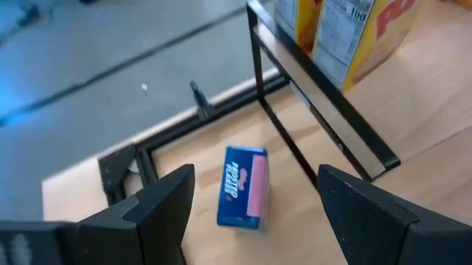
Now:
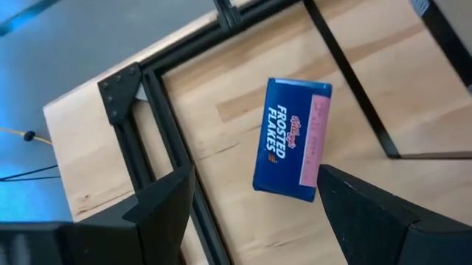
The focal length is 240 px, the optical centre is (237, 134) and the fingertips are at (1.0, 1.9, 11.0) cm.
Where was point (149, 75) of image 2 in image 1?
[142, 152]
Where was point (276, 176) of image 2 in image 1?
[232, 210]
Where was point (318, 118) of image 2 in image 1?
[258, 170]
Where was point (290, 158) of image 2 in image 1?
[240, 197]
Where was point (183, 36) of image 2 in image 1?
[170, 123]
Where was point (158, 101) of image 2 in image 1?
[147, 173]
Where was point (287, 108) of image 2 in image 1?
[238, 164]
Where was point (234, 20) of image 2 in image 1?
[210, 112]
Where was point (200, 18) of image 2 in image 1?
[183, 111]
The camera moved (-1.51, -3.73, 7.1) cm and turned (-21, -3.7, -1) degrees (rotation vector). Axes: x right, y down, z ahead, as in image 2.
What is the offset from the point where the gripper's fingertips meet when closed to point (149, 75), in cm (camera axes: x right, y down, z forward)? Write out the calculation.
Match in image 1: (142, 152)
Lens distortion: small, but the shift is too small to rely on once the turn is undone
Depth by eye ≈ 29.3 cm
Right of the camera = (x - centre x) * depth / focal length = (149 - 237) * 29.3 / 240 = -10.7 cm
Down from the camera = (y - centre y) * depth / focal length = (75 - 134) * 29.3 / 240 = -7.2 cm
From the fingertips = (right, down, depth) - fingertips = (-10.7, -7.2, 29.3) - (1.0, 1.9, 11.0) = (-11.7, -9.1, 18.3) cm
Would closing now pinch that exact spot? no
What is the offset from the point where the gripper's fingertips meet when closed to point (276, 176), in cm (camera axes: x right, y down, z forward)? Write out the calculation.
Match in image 1: (232, 210)
Lens distortion: small
Without the rotation = (232, 210) rotated by (21, 3.7, 1) degrees = (247, 120)
Shift in y = 120 - 176 = -56 px
Pixels from centre = 120 - 134 = -14 px
Depth = (focal length * move down - pixels from centre * move ahead) / shift = (240 * (-3.73) - (-14) * 7.1) / (-56) = (-895.2 - (-99.4)) / (-56) = -795.8 / (-56) = 14.2 cm
Right of the camera = (x - centre x) * depth / focal length = (276 - 237) * 14.2 / 240 = 2.3 cm
Down from the camera = (y - centre y) * depth / focal length = (176 - 134) * 14.2 / 240 = 2.5 cm
From the fingertips = (right, down, depth) - fingertips = (2.3, 2.5, 14.2) - (1.0, 1.9, 11.0) = (1.3, 0.6, 3.2) cm
Would closing now pinch that exact spot? no
